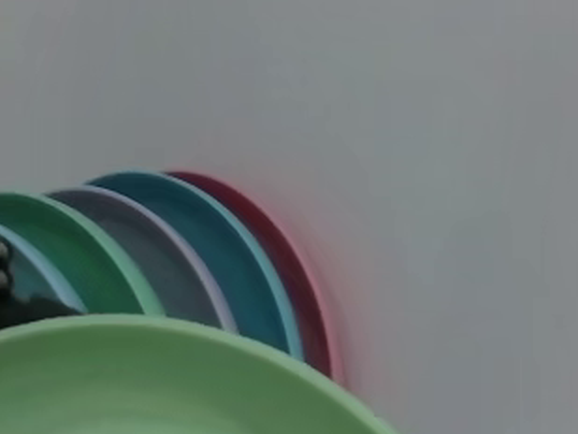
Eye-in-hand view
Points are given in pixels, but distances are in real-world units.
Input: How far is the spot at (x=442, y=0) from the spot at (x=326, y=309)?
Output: approx. 15.2 centimeters
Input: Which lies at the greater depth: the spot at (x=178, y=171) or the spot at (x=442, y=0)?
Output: the spot at (x=178, y=171)
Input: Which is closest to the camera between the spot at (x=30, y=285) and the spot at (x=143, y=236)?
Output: the spot at (x=30, y=285)
